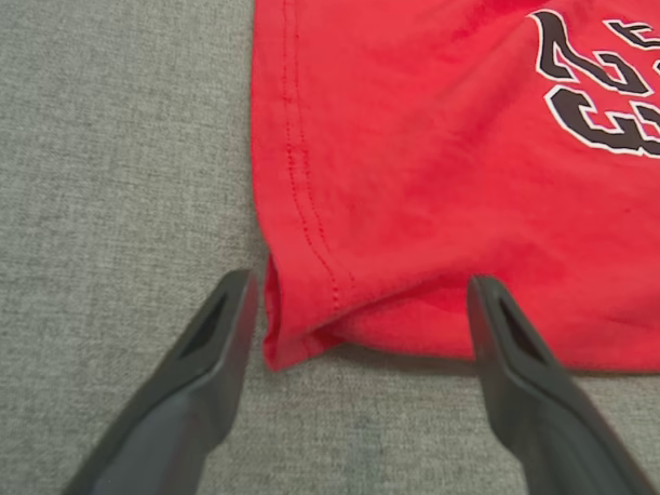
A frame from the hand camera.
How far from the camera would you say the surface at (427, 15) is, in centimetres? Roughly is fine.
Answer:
24cm
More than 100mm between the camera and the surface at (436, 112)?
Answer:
yes
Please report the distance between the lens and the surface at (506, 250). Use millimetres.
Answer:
162mm
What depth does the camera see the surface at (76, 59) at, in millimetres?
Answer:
173mm
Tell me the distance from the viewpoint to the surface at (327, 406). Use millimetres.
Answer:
132mm
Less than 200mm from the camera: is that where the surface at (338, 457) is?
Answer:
yes
